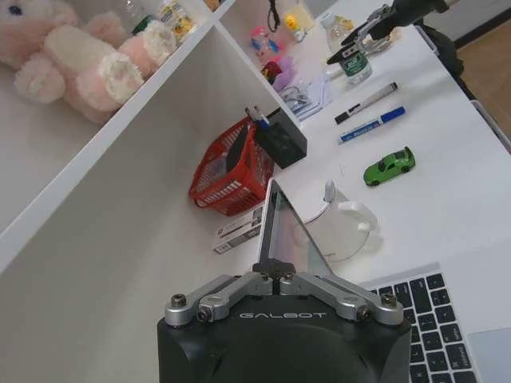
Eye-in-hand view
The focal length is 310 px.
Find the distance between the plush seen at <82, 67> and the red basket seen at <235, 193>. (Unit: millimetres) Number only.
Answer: 361
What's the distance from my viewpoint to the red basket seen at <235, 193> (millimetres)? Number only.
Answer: 688
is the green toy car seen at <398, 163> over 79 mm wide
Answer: nope
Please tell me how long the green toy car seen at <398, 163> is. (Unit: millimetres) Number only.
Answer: 80
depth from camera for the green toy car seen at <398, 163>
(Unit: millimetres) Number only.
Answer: 481
